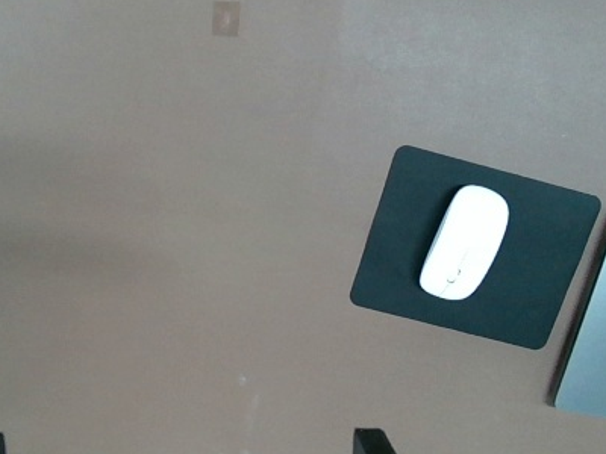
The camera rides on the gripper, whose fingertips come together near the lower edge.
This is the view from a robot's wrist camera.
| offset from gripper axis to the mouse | right 23.7 cm / up 0.9 cm |
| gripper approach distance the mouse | 37.9 cm |
